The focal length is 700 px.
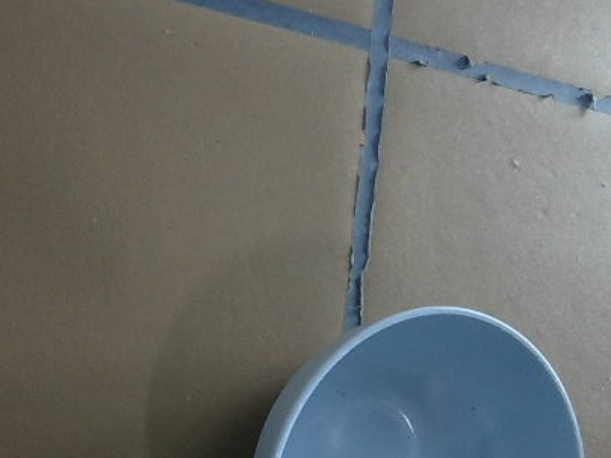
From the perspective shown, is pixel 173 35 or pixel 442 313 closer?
pixel 442 313

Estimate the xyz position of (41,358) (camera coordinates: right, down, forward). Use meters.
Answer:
(-0.092, 0.045, 0.243)

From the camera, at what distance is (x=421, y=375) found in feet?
0.921

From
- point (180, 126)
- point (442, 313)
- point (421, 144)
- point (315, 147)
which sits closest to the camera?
point (442, 313)

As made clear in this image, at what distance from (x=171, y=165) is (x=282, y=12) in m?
0.081

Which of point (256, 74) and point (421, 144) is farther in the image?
point (421, 144)

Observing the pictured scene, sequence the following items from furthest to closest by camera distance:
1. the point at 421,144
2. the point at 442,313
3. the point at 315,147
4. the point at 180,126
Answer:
the point at 421,144, the point at 315,147, the point at 180,126, the point at 442,313

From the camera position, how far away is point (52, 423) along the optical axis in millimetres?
243

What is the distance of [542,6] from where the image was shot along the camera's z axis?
1.155 feet

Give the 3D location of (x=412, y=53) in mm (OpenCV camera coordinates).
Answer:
(48, -79, 318)

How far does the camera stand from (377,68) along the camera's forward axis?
310mm

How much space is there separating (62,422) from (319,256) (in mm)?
117

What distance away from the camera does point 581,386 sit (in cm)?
34.8

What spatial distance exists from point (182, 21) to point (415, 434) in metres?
0.190

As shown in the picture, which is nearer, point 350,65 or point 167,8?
point 167,8

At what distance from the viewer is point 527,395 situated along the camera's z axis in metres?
0.272

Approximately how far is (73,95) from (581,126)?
24.7 centimetres

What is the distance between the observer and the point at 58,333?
246mm

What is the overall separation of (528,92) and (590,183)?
58 millimetres

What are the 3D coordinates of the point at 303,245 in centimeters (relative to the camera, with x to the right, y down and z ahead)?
(-0.1, 0.7, 28.9)

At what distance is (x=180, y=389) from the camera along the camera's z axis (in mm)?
263

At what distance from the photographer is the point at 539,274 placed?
34.1 cm

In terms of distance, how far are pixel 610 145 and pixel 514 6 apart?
0.288ft
